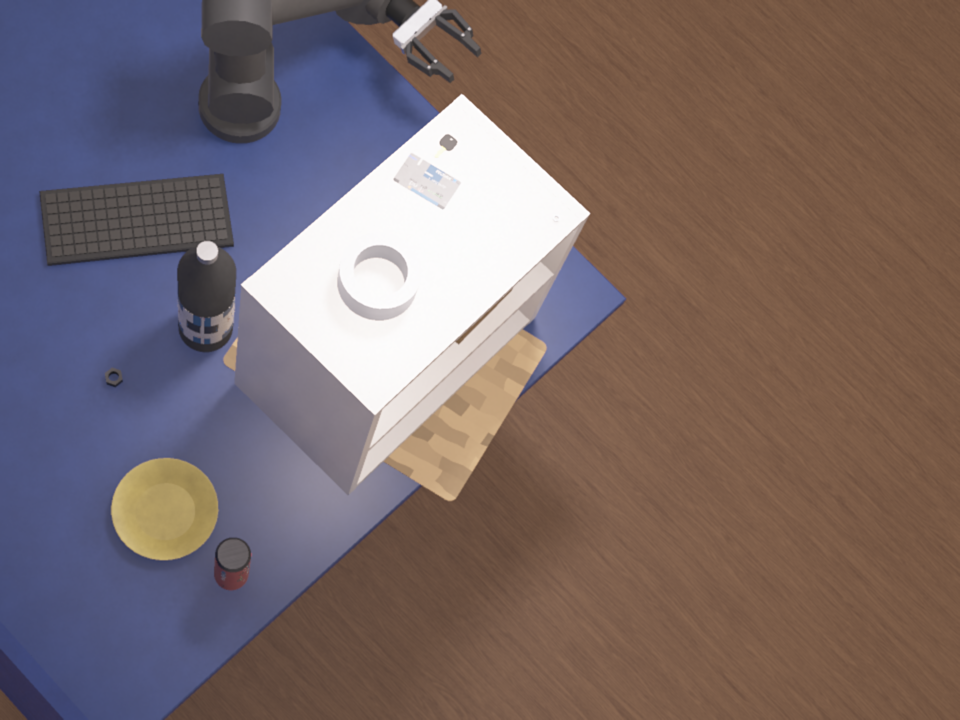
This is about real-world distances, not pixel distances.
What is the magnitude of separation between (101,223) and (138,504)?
474 mm

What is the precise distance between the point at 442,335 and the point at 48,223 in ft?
2.563

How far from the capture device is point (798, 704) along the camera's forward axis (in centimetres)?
346.0

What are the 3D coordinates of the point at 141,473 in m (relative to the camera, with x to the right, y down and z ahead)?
(-0.526, 0.176, 2.598)

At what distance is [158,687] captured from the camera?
250.9 cm

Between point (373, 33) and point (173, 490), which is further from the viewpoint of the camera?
point (373, 33)

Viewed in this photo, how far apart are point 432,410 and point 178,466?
0.415 metres

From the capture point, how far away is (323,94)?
2.891 m

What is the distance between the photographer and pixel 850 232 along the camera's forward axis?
151.98 inches

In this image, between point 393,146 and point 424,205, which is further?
point 393,146

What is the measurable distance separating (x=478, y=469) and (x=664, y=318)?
0.556 metres

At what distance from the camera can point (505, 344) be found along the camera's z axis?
277.8 centimetres

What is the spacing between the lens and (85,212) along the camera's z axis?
272.9cm

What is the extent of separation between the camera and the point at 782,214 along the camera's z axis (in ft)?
12.623

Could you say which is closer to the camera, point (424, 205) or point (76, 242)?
point (424, 205)

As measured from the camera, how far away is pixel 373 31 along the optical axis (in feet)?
12.593

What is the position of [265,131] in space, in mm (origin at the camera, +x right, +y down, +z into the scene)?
(-362, -386, 2824)
